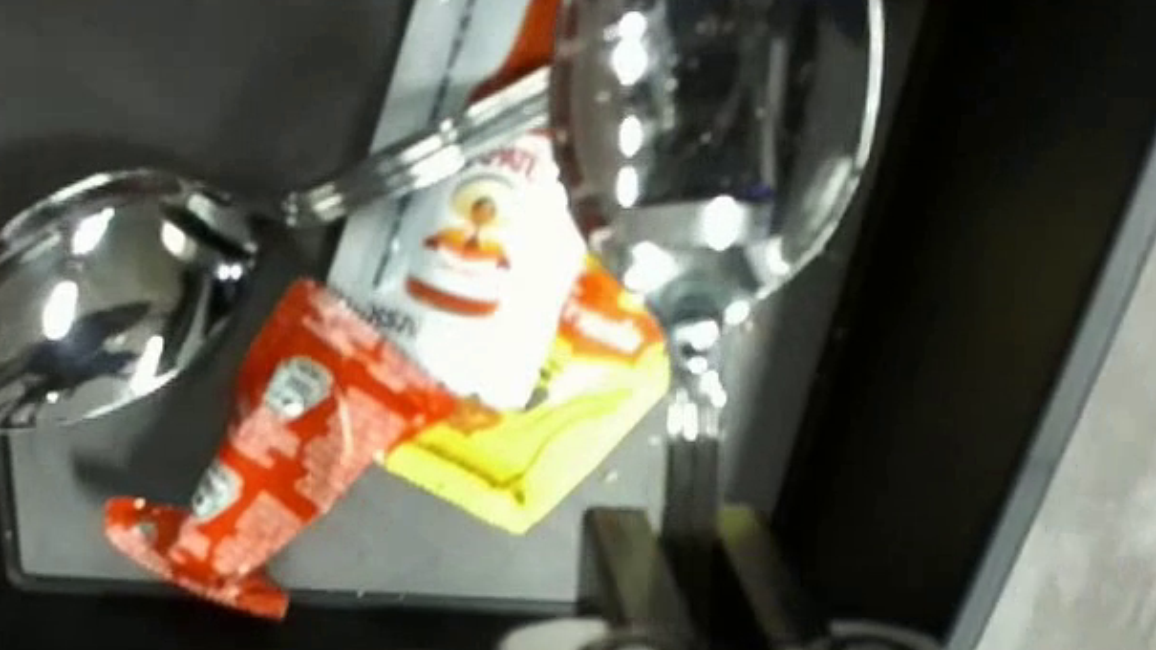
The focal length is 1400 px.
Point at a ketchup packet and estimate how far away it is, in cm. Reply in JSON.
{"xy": [339, 398], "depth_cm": 21.7}
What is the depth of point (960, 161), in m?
0.20
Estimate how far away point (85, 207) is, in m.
0.20
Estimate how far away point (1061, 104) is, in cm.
17.8
